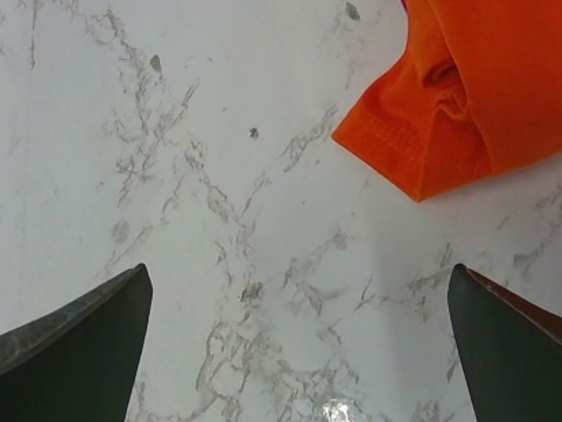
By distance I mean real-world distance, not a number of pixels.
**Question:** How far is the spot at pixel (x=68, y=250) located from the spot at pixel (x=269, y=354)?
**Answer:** 15.1 cm

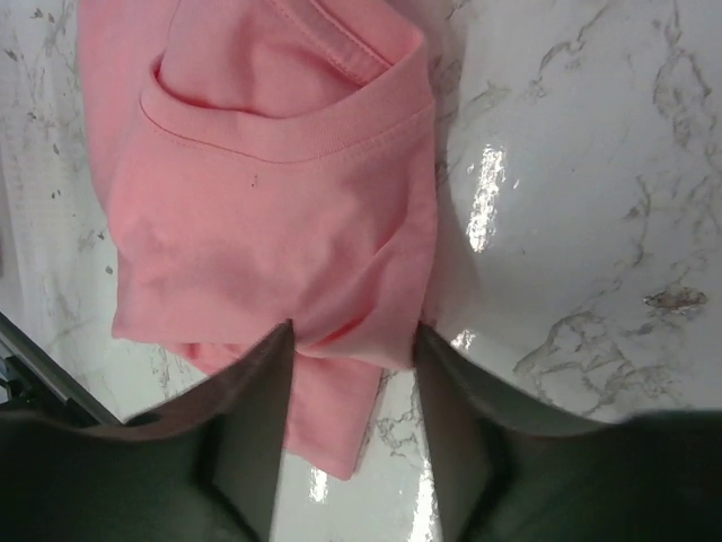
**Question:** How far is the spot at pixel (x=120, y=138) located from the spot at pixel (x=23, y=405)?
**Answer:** 41.6 cm

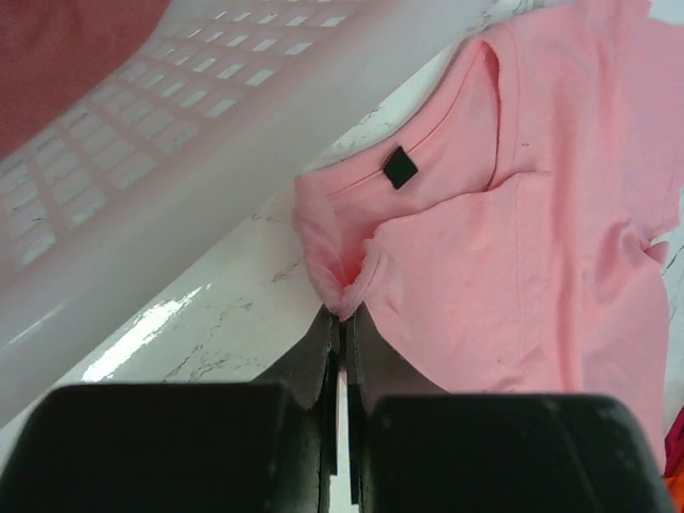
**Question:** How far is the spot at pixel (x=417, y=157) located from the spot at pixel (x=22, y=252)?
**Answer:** 18.3 cm

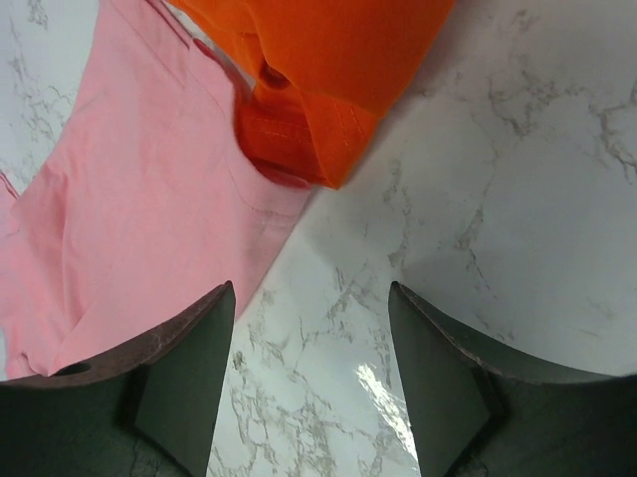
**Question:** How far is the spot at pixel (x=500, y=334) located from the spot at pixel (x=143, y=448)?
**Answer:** 11.1 cm

